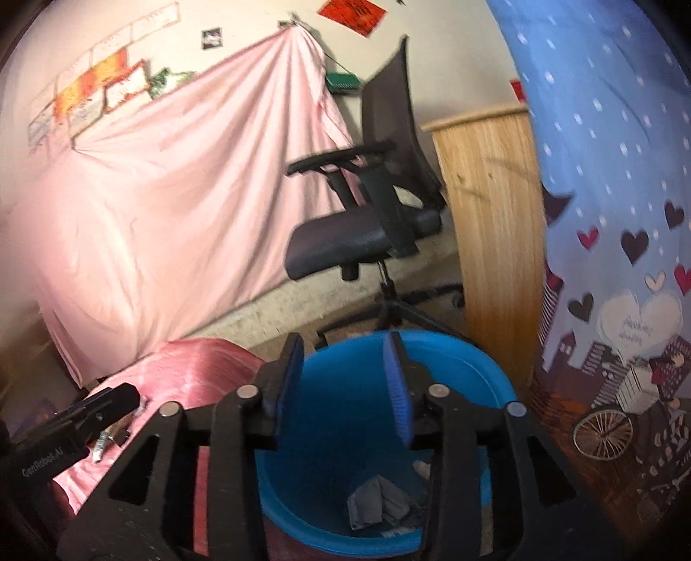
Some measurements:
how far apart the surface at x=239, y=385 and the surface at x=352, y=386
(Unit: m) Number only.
0.159
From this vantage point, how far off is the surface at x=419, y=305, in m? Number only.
1.124
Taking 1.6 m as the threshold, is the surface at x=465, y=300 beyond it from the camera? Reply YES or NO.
NO
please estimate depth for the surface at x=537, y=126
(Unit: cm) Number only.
14.5
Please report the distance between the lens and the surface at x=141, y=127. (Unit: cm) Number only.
81.6
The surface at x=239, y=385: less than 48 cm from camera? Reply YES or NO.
YES
